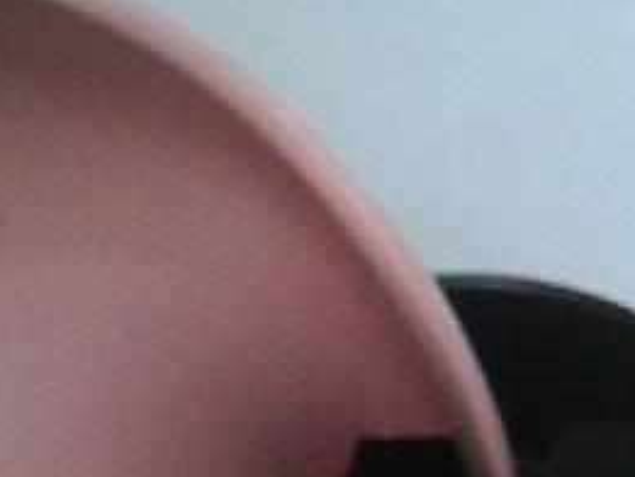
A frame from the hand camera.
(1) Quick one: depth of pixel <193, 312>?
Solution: approx. 15.0 cm
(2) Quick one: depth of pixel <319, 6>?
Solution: approx. 54.8 cm
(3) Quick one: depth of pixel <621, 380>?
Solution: approx. 33.4 cm
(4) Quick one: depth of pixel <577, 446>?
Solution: approx. 10.4 cm
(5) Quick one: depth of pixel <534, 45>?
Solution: approx. 52.3 cm
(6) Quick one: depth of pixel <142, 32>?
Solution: approx. 12.6 cm
